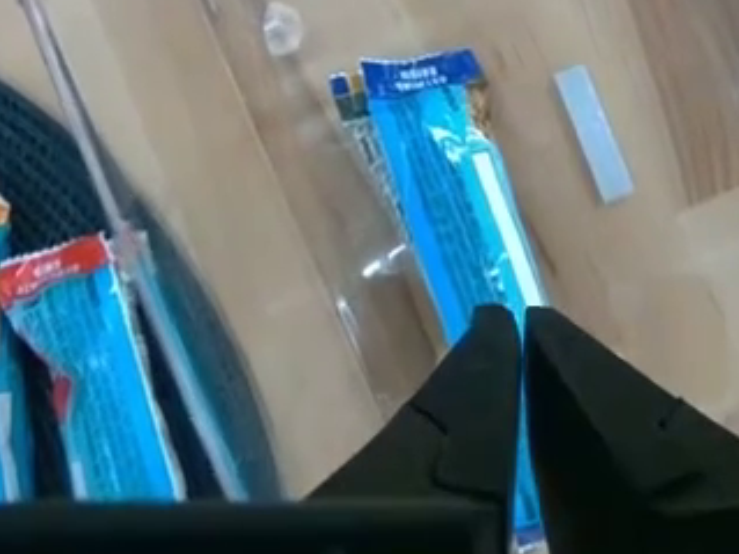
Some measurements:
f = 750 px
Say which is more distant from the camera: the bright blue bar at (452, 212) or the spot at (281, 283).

spot at (281, 283)

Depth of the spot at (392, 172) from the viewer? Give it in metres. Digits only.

0.195

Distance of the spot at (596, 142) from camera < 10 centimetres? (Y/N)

N

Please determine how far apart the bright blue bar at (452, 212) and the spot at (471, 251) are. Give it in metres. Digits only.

0.011

